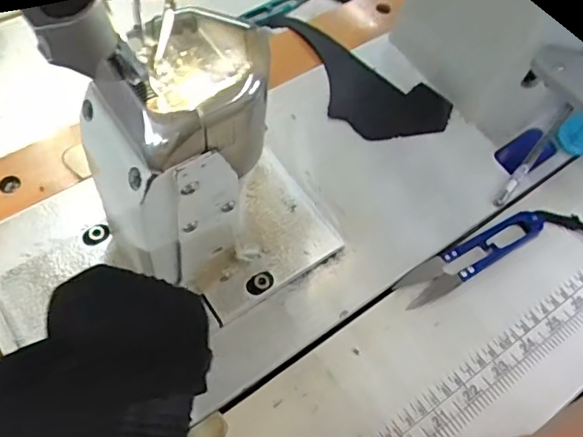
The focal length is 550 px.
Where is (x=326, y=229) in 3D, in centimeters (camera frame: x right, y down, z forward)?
(2.4, 0.7, 37.2)

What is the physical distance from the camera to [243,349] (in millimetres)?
337

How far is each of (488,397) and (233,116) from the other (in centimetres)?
23.9

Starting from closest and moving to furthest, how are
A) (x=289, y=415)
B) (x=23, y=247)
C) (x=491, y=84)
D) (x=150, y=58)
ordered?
1. (x=150, y=58)
2. (x=289, y=415)
3. (x=23, y=247)
4. (x=491, y=84)

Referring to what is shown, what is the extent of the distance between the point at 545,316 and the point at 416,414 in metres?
0.113

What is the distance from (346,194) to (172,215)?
181 mm

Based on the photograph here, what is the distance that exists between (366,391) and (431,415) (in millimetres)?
40

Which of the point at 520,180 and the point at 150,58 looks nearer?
the point at 150,58

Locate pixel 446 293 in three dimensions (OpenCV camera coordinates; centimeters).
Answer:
(10.2, 5.0, 36.5)

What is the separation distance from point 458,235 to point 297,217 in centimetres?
11.6

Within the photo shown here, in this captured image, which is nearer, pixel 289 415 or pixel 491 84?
pixel 289 415

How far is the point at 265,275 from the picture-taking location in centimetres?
34.8

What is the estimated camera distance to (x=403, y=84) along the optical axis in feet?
1.440

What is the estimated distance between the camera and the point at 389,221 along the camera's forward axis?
393 millimetres

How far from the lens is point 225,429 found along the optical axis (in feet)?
1.034

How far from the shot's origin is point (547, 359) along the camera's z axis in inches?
14.02

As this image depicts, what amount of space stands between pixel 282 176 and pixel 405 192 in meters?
0.093

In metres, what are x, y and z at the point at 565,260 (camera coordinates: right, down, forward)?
(0.187, 0.028, 0.376)

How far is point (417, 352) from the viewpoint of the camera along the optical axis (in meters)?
0.348

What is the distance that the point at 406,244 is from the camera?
0.391 m

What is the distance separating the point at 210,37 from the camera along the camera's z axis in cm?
20.6

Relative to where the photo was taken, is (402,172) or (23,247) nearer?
(23,247)

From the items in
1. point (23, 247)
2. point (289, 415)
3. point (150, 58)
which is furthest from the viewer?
point (23, 247)
